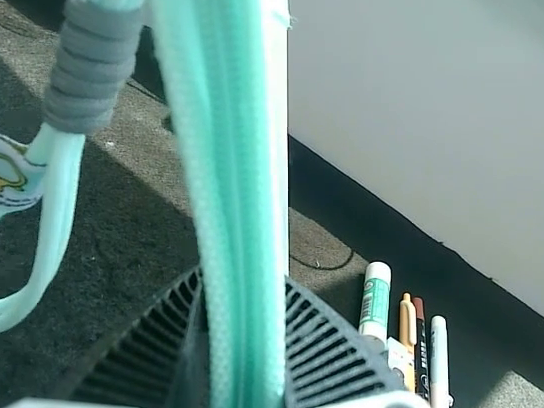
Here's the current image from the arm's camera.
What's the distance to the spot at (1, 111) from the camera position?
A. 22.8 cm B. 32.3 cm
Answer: B
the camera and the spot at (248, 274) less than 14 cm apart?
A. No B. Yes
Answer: B
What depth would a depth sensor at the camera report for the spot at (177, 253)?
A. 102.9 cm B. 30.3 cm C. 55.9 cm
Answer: B
